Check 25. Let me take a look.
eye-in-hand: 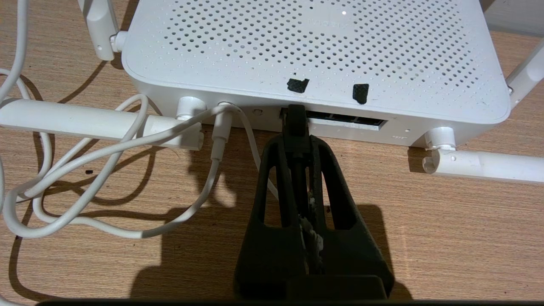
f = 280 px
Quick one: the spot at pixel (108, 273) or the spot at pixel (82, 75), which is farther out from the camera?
spot at pixel (82, 75)
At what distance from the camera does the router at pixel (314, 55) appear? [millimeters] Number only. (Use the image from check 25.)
137
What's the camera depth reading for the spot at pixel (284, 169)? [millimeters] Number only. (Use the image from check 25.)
106
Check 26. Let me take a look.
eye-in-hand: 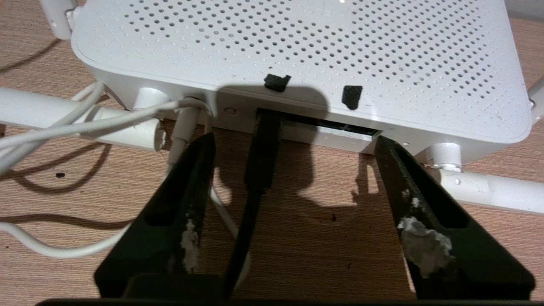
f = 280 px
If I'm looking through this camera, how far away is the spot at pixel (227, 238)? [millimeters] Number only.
120
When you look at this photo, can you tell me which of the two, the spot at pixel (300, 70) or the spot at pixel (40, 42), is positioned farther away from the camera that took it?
spot at pixel (40, 42)
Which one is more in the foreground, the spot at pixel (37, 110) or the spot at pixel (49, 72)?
spot at pixel (37, 110)
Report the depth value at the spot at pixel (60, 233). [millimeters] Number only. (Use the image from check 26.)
113
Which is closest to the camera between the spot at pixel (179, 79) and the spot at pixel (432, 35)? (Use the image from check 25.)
spot at pixel (179, 79)
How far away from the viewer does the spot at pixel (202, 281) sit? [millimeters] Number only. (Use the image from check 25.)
126
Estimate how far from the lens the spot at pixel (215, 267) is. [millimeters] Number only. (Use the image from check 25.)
129
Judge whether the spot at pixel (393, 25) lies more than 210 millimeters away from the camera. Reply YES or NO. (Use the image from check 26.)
NO
